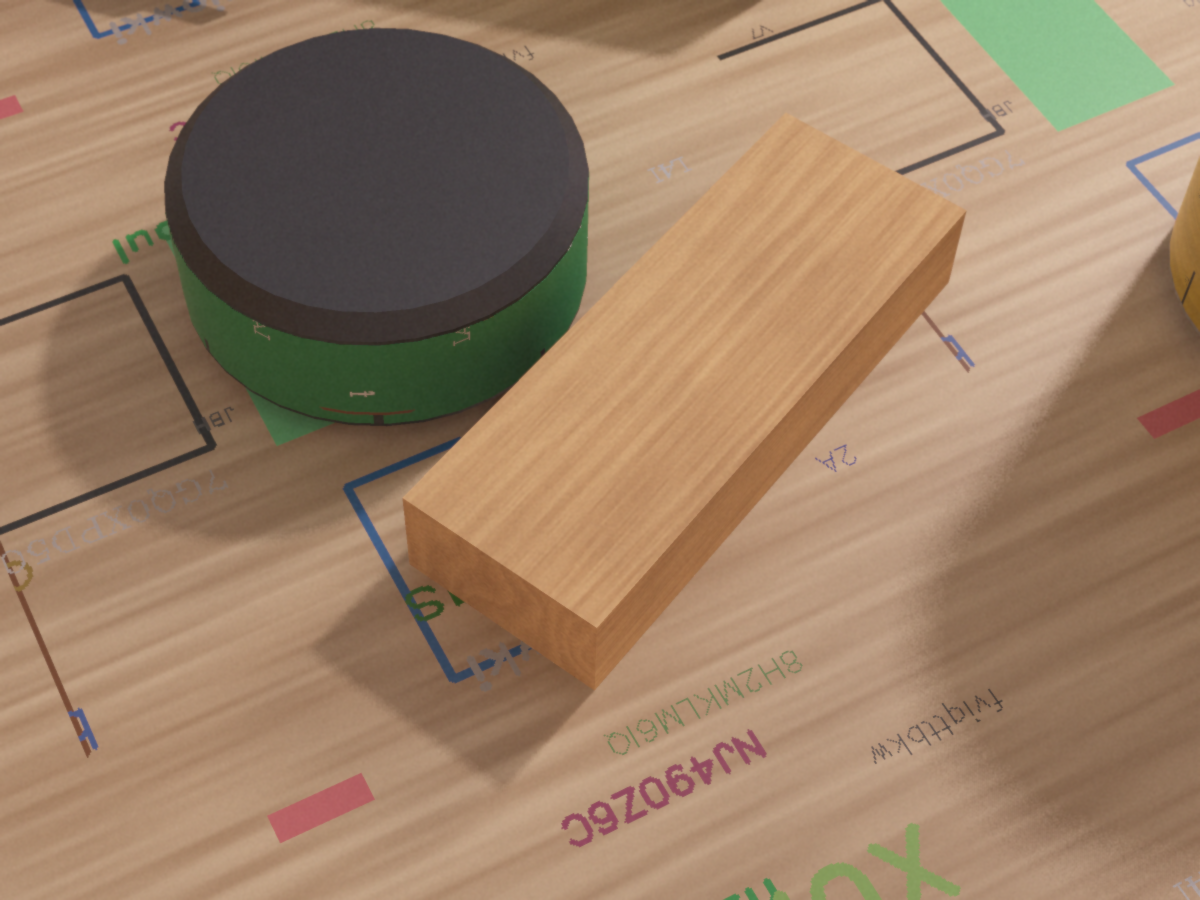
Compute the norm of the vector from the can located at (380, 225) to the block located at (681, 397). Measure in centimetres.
approximately 6.8 centimetres

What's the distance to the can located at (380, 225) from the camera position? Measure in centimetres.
approximately 39.6 centimetres

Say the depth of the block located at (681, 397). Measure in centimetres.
approximately 38.8 centimetres

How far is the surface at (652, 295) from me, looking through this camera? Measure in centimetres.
approximately 40.3 centimetres

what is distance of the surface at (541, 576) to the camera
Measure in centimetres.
approximately 36.5 centimetres

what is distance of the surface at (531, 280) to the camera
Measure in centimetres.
approximately 39.3 centimetres

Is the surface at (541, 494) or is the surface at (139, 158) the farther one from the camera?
the surface at (139, 158)

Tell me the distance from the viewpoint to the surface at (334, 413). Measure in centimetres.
approximately 40.4 centimetres

